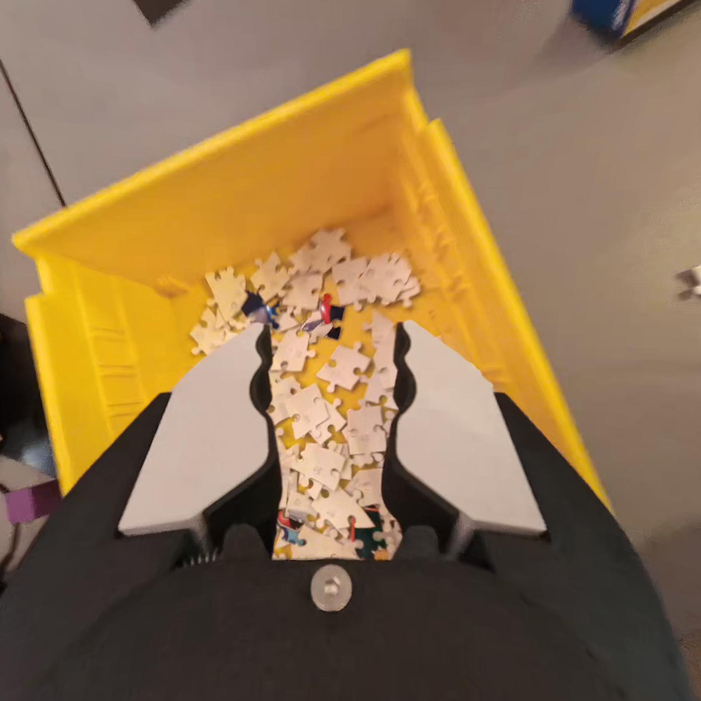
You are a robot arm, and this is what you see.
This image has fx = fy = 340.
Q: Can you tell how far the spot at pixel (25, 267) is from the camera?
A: I'd say 288 millimeters.
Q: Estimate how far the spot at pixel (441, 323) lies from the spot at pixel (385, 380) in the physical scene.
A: Around 52 millimeters.
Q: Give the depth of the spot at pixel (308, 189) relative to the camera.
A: 201 millimeters or so.
